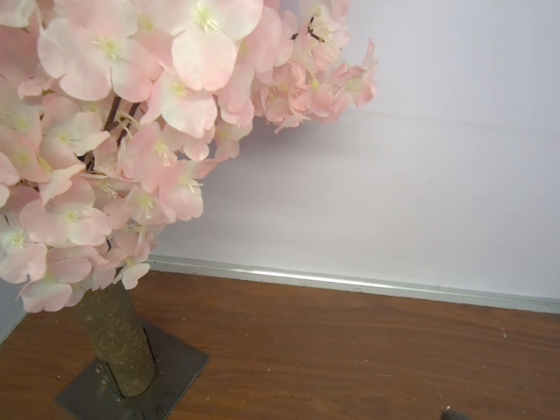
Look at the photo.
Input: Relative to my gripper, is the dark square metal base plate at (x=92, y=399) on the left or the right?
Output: left
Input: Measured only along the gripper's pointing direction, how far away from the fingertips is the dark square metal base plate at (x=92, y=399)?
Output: 7.5 inches
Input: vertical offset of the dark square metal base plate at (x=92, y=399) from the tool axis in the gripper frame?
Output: down 9.9 inches
